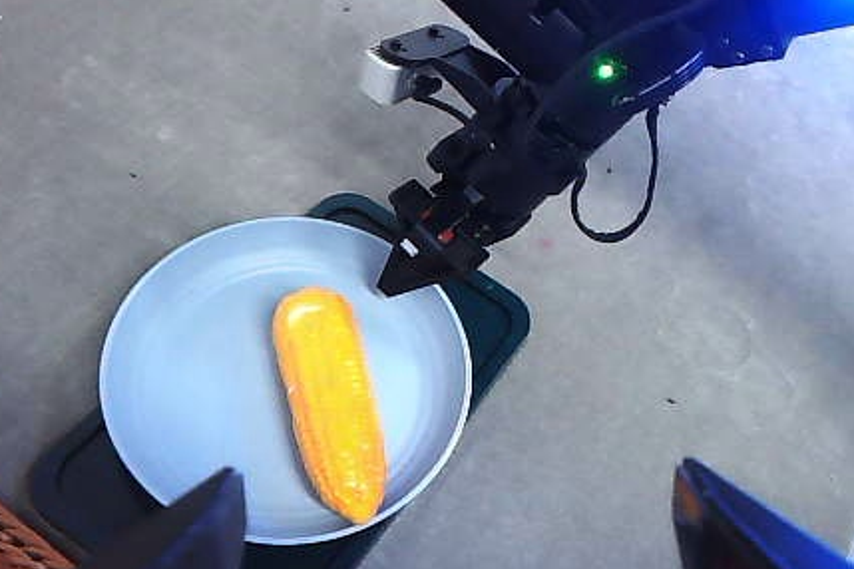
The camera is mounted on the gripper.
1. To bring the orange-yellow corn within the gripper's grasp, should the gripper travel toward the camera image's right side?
no
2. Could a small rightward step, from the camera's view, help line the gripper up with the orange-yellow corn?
no
